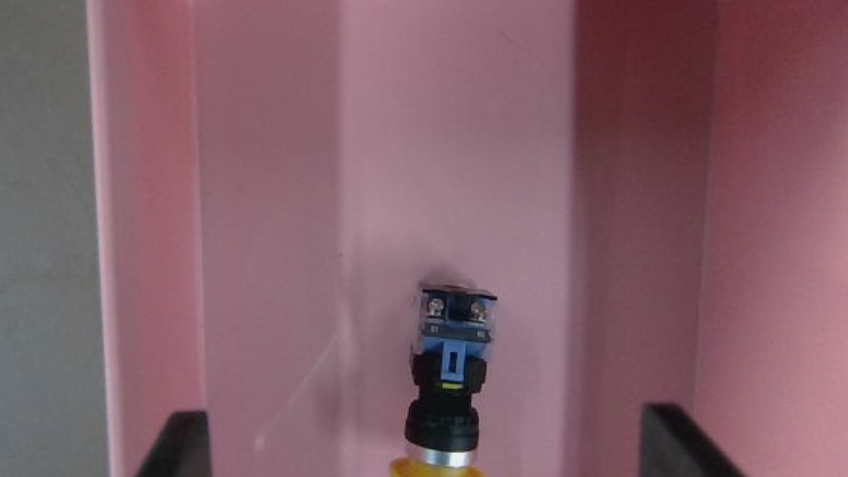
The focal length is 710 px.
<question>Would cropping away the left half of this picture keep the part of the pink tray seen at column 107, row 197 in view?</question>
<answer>No</answer>
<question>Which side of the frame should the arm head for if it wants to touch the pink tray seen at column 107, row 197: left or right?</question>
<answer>Left</answer>
